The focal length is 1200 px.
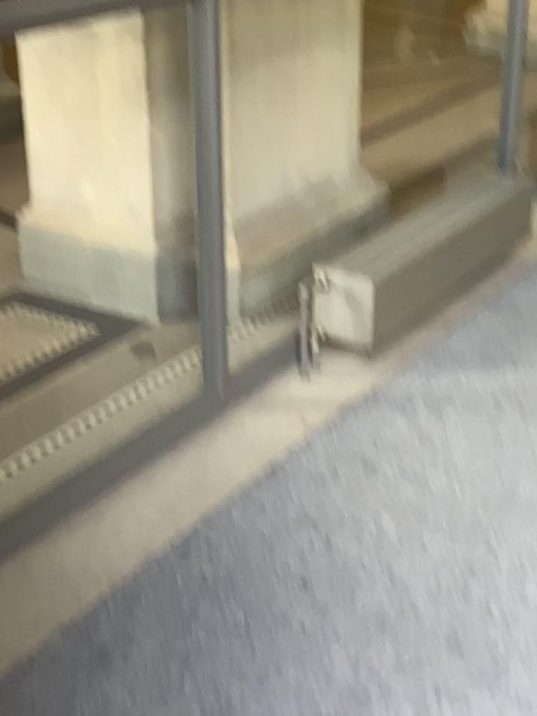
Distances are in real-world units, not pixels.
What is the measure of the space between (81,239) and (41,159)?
0.29 m

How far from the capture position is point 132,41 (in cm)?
363

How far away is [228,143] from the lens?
12.3ft

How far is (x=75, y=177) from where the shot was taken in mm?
3891

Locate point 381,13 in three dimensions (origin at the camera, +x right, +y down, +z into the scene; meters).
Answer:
(0.44, -1.36, 4.68)

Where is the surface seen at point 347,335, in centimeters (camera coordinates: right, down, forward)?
(22, -6, 344)

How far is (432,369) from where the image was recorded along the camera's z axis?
352 centimetres

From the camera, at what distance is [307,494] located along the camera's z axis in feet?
9.47

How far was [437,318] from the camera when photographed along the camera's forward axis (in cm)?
385

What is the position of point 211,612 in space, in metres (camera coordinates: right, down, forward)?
(-0.12, 0.52, 2.47)

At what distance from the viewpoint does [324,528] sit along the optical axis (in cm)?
275

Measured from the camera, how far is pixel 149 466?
3.01m

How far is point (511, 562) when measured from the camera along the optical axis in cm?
262
